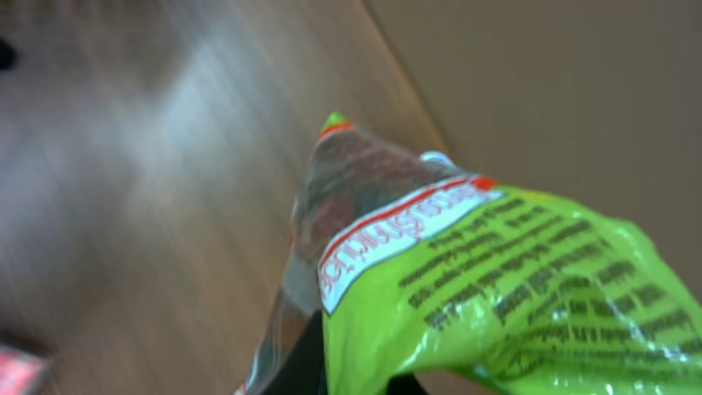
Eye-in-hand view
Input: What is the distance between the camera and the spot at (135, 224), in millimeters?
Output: Approximately 387 mm.
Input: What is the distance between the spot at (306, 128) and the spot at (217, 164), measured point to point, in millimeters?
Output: Approximately 121 mm.
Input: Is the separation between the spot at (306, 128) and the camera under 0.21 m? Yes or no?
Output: No.
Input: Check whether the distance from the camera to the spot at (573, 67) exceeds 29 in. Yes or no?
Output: No.
